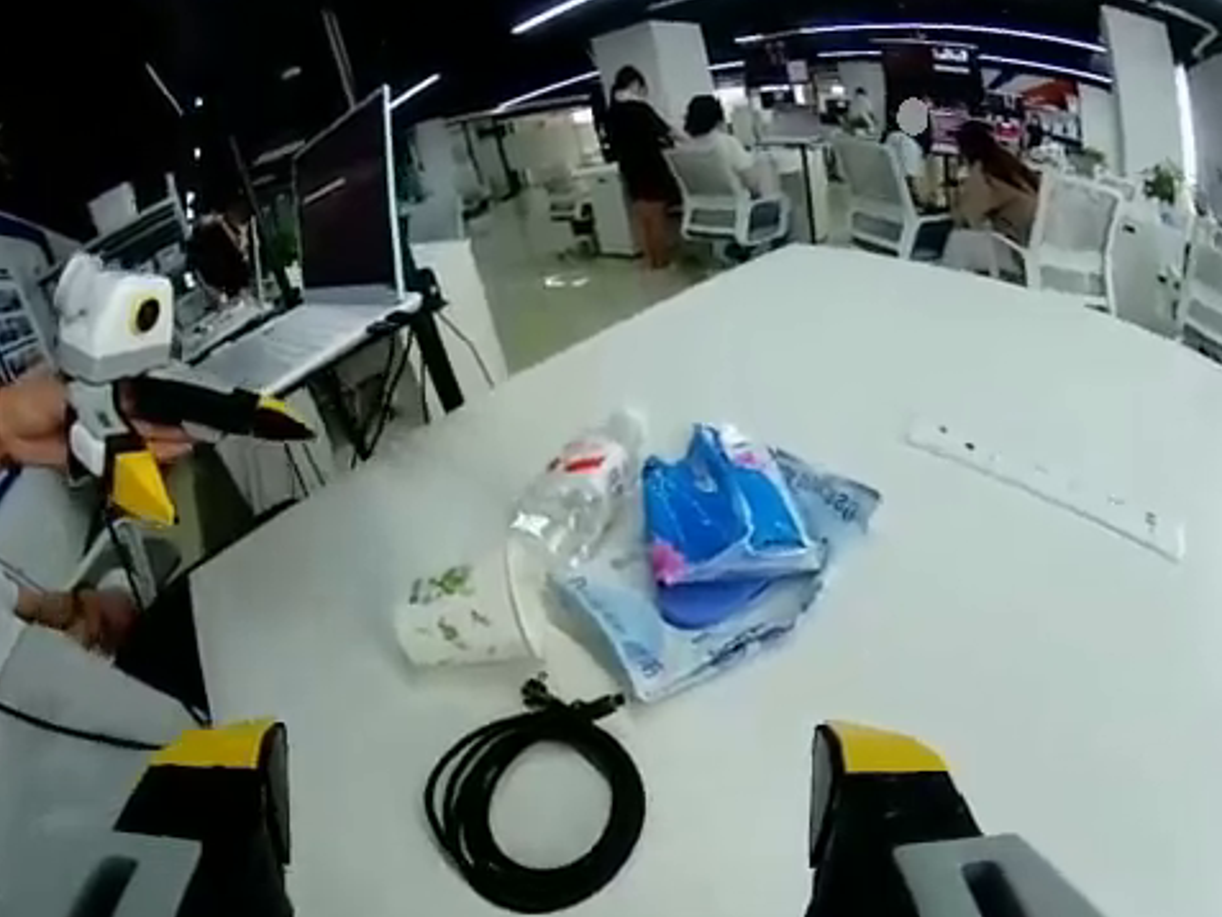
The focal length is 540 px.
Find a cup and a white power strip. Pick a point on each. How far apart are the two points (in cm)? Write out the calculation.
Cup: at (467, 613), depth ~ 29.6 cm
White power strip: at (938, 439), depth ~ 37.4 cm
Difference across the image ~ 40.3 cm
Depth difference = 37.4 - 29.6 = 7.8 cm
Distance = sqrt(difference across the image**2 + depth difference**2) = sqrt(40.3**2 + 7.8**2) = 41.0 cm
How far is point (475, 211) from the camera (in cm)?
463.6
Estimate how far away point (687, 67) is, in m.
3.62
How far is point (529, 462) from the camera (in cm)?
50.5
